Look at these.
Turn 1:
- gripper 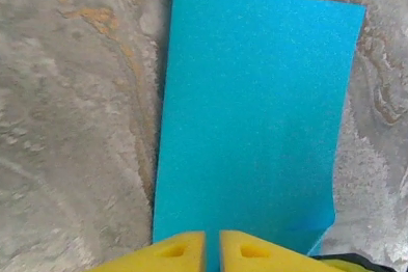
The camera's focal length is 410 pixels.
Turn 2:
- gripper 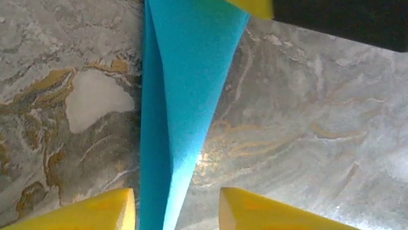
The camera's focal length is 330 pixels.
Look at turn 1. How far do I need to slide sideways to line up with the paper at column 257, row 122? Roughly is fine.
right by 0.02 m
